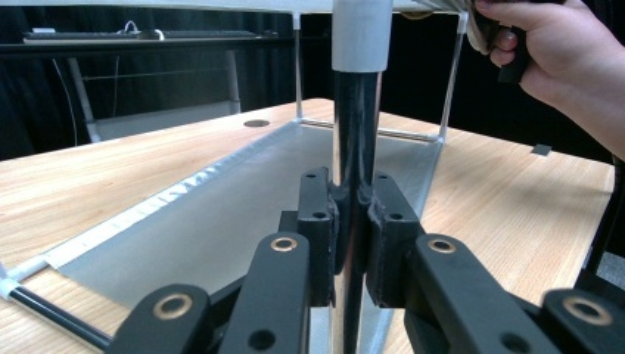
<question>depth from camera for the spot at column 28, row 31
Answer in a sentence.</question>
<answer>The depth is 127.2 centimetres.</answer>
<question>Let me know whether the spot at column 382, row 295 is farther from the camera than 4 centimetres.</question>
<answer>yes</answer>
<question>Now find how far the spot at column 338, row 304 is from the spot at column 64, row 214. Answer in a sentence.</question>
<answer>It's about 34.6 centimetres.</answer>
<question>How far off is the spot at column 6, row 132 from whoever took this picture? Tell me briefly.</question>
<answer>Roughly 120.0 centimetres.</answer>
<question>Are the camera and the spot at column 395, row 238 less than 5.1 centimetres apart?</question>
<answer>no</answer>
<question>Find the distance between the spot at column 100, row 269 and the camera. Answer in a sentence.</question>
<answer>It's about 25.3 centimetres away.</answer>
<question>Tell me the distance from the viewpoint to the spot at column 338, row 304. Tell me briefly.</question>
<answer>9.6 centimetres.</answer>
<question>Length of the straight line joining the spot at column 382, row 295 and the spot at column 395, row 238? Tell me briefly.</question>
<answer>Around 1.6 centimetres, point to point.</answer>
